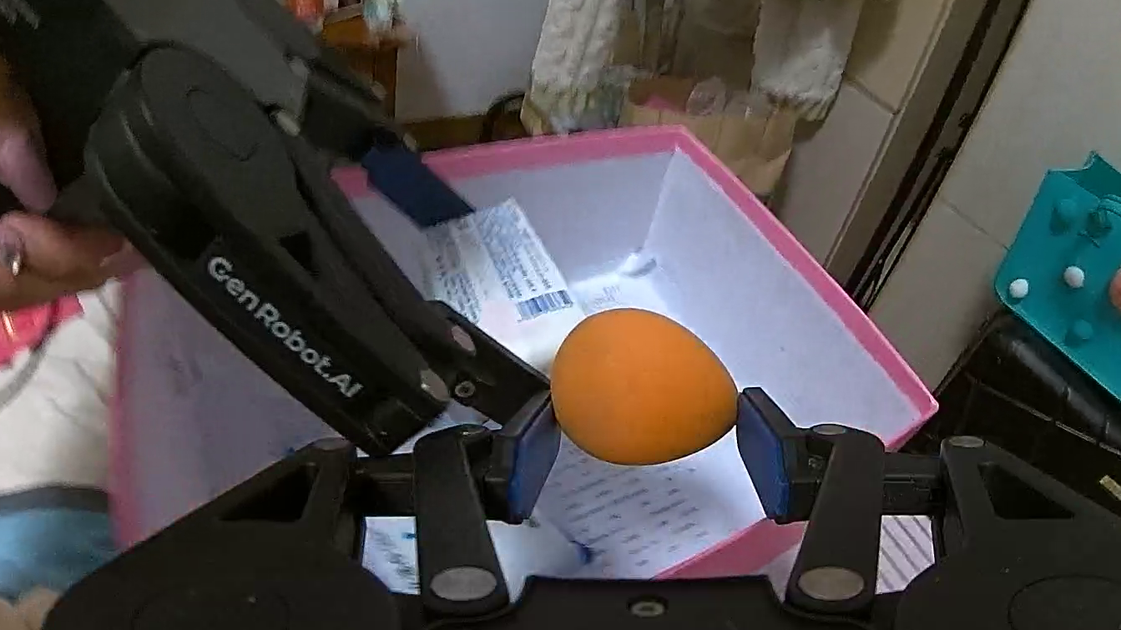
quick one: in the image, would the orange egg-shaped sponge at pixel (643, 392) go down or up to get to the box at pixel (643, 223)? Answer: up
Does the orange egg-shaped sponge at pixel (643, 392) span less than 2 cm in width? Yes or no? Answer: no
So to get the orange egg-shaped sponge at pixel (643, 392) to the box at pixel (643, 223), are we moving it closer to the camera or farther from the camera? Answer: farther
